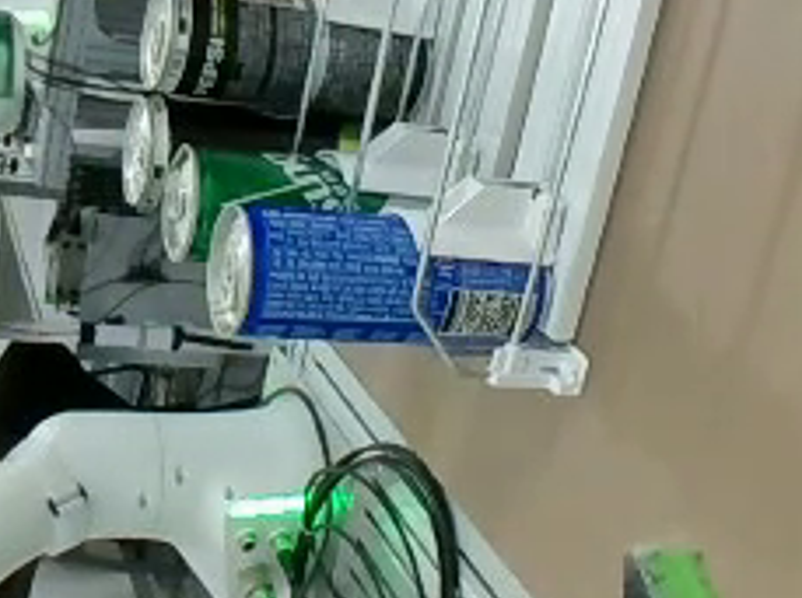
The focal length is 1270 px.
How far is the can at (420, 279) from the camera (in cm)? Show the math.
Real size ~ 13.9 cm
Opposite edges: (208, 265), (547, 288)
Size in the image = sqrt((547 - 208)**2 + (288 - 265)**2) = 340 px
Distance = focal length * real size / size in the image = 1270 * 13.9 / 340 = 51.9 cm
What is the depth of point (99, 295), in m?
3.704
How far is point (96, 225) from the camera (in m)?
3.736
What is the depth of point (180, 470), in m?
1.054
